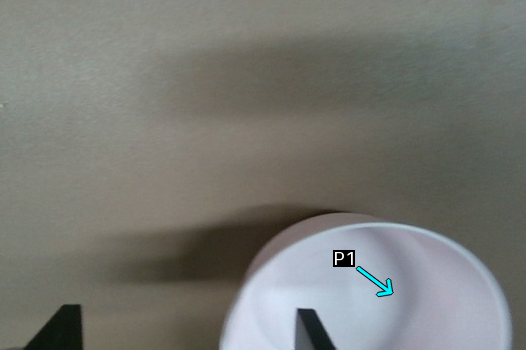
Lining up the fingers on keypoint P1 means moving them 10.1 cm right and 0.5 cm up.
